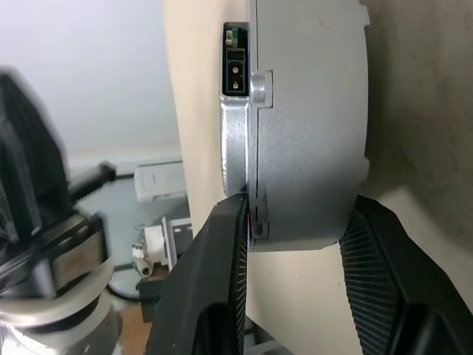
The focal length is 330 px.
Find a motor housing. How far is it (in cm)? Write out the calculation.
Position in the image: (303, 107)
Edges: (220, 107), (367, 108)
Apparent size = sqrt((367 - 220)^2 + (108 - 107)^2) = 147 px
Actual size: about 3.5 cm
Depth = focal length * actual size / apparent size = 330 * 3.5 / 147 = 7.9 cm
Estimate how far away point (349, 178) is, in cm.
7.6
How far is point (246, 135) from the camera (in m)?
0.076
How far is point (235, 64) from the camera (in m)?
0.085
